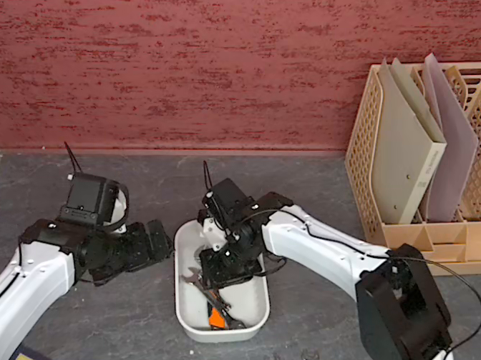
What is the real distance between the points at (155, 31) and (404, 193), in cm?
56.4
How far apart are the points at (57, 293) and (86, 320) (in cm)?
39.3
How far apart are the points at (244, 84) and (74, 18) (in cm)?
36.7
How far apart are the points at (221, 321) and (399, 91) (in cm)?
51.8
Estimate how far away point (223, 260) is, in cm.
86.9
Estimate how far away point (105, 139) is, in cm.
124.2
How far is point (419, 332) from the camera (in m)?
0.596
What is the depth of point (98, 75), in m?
1.101
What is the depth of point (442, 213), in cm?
103.7
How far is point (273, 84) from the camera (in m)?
1.121
